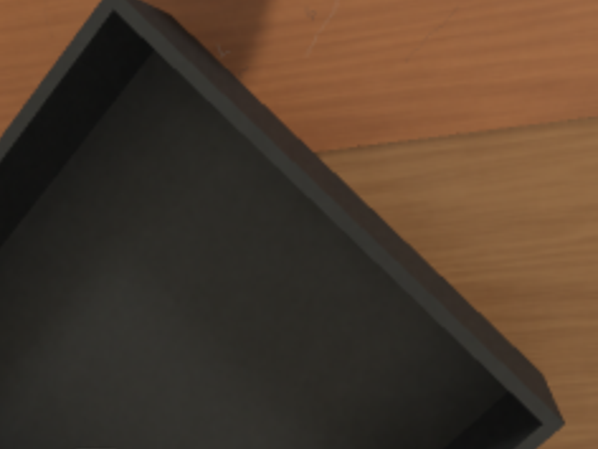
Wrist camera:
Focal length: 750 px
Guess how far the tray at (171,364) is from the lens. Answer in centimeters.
~25.5 cm
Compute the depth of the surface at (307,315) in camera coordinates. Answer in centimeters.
~24.5 cm
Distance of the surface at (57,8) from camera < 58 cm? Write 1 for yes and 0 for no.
1
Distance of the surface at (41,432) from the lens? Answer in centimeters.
~26.7 cm
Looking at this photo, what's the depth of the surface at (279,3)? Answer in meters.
~0.239 m
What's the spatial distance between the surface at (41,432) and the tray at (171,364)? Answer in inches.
~2.3 in
